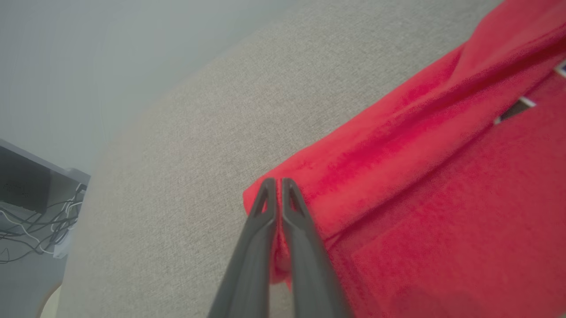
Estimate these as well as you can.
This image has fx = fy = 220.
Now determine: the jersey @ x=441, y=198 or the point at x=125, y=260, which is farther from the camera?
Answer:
The point at x=125, y=260.
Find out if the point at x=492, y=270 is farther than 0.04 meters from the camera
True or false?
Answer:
True.
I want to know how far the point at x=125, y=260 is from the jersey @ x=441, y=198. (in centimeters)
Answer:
22.6 centimeters.
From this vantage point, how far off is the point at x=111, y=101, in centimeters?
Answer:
55.4 centimeters.
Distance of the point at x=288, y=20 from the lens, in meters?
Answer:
0.283 meters.
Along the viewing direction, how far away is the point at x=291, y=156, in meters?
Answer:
0.152 meters.
